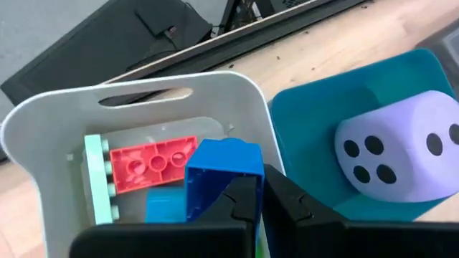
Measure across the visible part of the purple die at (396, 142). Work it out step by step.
Physical size ≈ 8.2 cm
Edges: (396, 102), (396, 202)
Size in the image = 202 - 102 = 100 px
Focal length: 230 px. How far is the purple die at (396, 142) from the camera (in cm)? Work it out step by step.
Distance = focal length × physical size / size in the image = 230 × 8.2 / 100 = 18.9 cm
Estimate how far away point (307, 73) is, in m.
0.256
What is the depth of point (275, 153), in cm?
14.1
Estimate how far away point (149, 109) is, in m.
0.164
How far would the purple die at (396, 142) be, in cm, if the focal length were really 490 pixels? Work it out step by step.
Distance = focal length × physical size / size in the image = 490 × 8.2 / 100 = 40.2 cm
